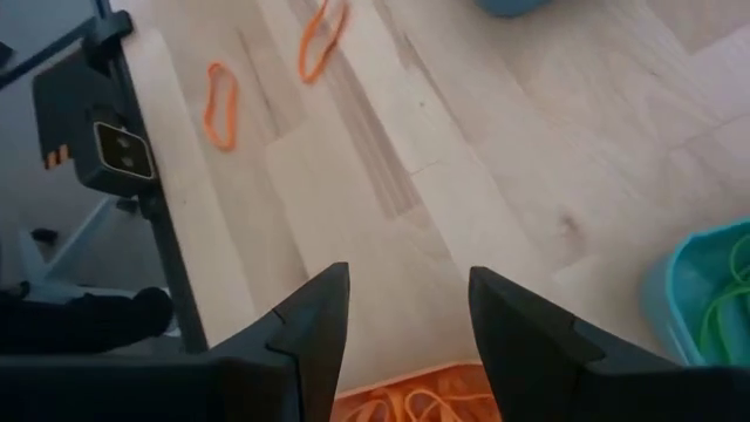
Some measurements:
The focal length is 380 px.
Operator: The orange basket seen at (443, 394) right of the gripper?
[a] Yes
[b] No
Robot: a
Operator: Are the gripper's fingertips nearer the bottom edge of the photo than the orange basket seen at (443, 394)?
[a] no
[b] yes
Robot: a
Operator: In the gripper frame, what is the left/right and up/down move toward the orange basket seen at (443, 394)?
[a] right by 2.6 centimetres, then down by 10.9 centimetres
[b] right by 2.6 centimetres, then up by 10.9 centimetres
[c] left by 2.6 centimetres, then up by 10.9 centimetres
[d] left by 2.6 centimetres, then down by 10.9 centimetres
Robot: a
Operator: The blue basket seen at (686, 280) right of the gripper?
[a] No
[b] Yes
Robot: b
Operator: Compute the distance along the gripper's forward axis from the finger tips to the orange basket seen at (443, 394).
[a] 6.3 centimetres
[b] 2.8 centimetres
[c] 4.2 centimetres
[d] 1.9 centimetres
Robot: a
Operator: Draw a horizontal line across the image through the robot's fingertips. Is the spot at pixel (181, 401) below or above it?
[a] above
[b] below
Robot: b
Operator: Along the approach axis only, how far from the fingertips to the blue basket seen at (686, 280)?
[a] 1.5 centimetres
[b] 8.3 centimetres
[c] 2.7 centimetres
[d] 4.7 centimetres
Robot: b
